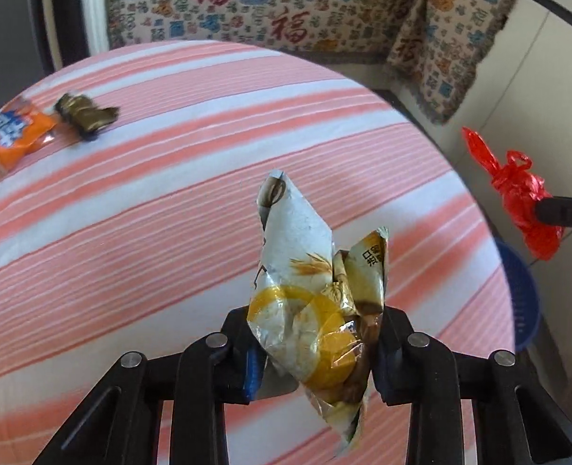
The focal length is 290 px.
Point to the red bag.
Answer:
[519,195]

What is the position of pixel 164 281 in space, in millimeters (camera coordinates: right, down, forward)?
(-77, 32, 173)

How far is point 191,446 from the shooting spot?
0.153ft

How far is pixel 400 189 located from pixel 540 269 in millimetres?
637

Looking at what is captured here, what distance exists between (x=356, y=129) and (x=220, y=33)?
625mm

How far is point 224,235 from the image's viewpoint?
0.20 m

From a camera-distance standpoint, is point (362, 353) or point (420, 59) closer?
point (362, 353)

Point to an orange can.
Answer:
(15, 134)

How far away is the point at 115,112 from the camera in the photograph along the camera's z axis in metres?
0.23

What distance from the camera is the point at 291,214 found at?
0.335 ft

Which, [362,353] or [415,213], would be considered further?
[415,213]

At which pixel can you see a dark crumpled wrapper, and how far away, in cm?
(86, 117), 20.6 cm

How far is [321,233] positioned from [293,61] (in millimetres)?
341

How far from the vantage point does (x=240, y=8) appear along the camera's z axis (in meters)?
0.60

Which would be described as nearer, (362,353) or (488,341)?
(362,353)

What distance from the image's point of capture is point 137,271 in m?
0.17

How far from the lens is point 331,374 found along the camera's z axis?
77 mm

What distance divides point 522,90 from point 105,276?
0.86 meters

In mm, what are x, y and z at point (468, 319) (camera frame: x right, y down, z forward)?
(136, 69, 184)

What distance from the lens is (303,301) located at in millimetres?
84
